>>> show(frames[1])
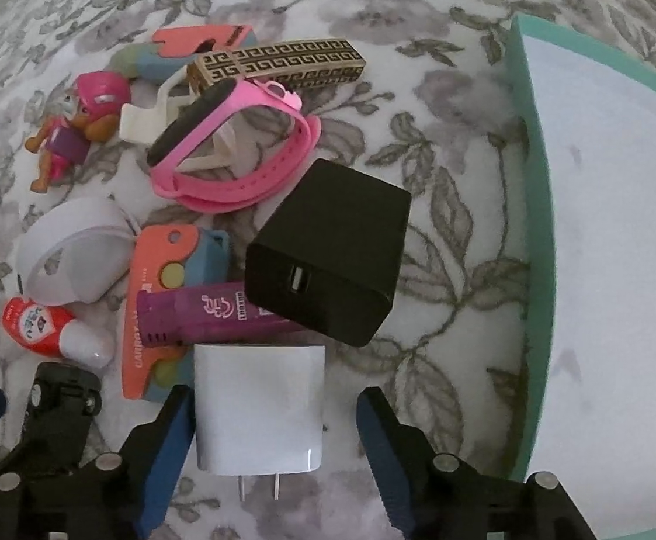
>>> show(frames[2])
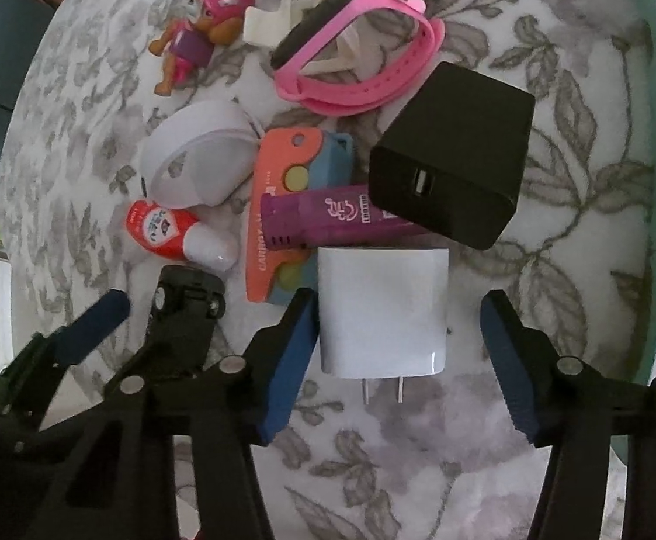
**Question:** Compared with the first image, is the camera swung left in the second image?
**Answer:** yes

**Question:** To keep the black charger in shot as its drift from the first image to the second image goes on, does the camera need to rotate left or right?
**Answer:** right

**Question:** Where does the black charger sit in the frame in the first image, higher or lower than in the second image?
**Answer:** lower

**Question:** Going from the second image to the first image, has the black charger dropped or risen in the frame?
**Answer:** dropped

